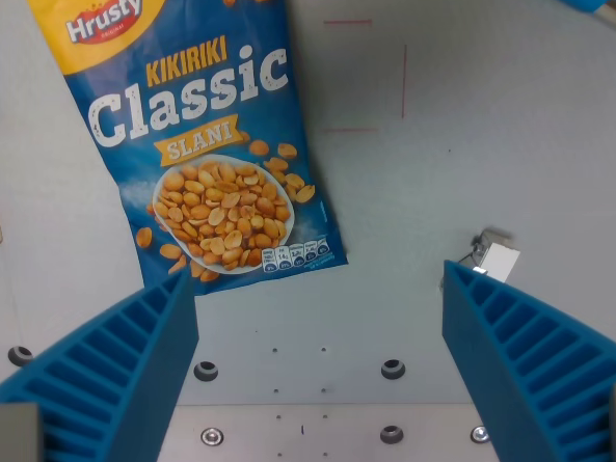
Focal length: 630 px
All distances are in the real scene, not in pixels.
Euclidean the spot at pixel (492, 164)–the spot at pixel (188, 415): 234 mm.
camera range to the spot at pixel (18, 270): 347 mm.
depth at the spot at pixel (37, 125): 312 mm.
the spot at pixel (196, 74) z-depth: 293 mm.
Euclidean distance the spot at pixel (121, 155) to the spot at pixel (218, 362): 137 mm.
